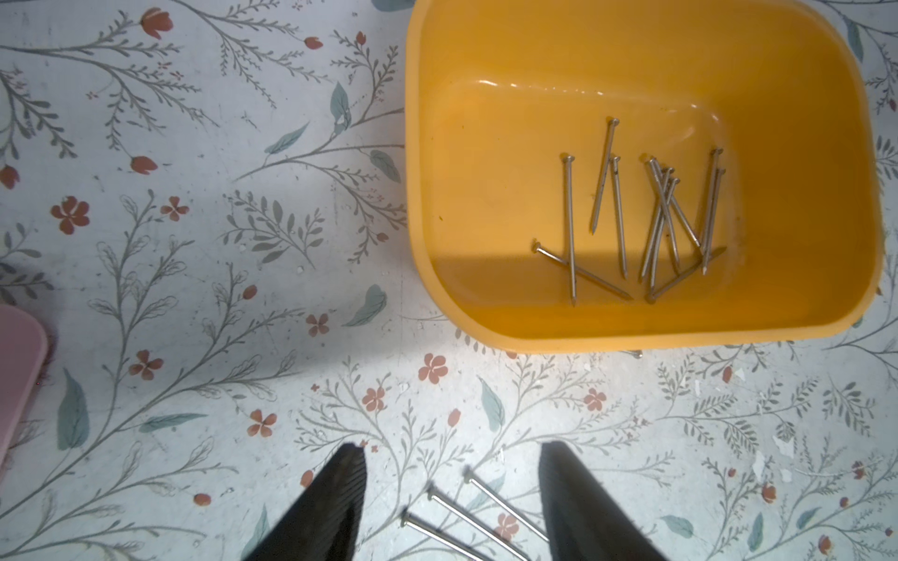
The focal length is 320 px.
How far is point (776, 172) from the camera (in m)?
0.20
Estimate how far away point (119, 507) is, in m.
0.15
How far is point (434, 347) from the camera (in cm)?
18.3
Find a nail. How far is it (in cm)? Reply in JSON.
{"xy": [612, 123], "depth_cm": 20.8}
